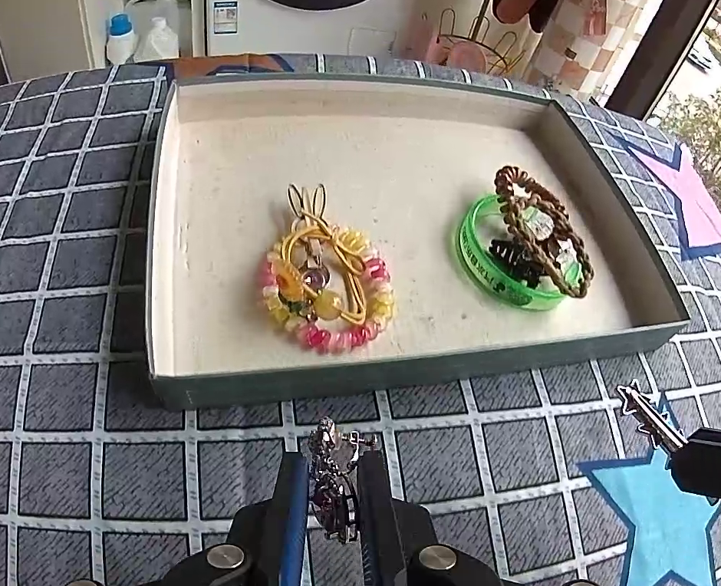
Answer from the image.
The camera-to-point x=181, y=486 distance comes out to 17.4 centimetres.
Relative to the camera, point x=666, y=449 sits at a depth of 14.6 centimetres.
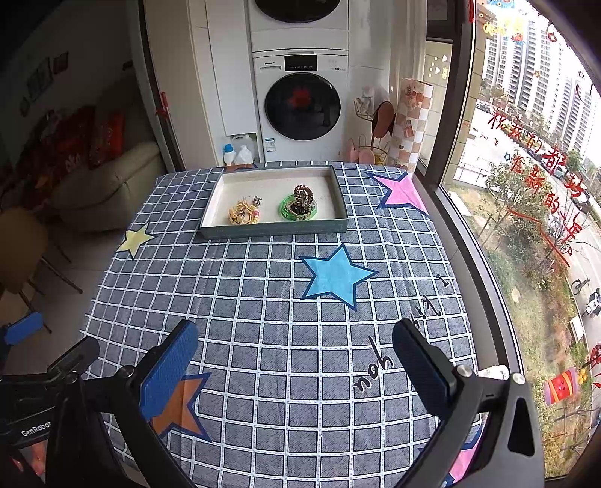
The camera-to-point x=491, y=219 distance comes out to 101.3 centimetres.
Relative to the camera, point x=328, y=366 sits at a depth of 29.6 centimetres.
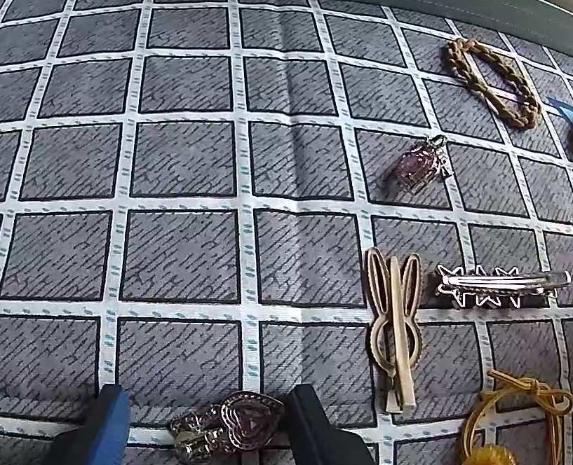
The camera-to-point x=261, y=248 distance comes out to 14.3 centimetres.
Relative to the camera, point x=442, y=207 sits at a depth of 16.6 centimetres.
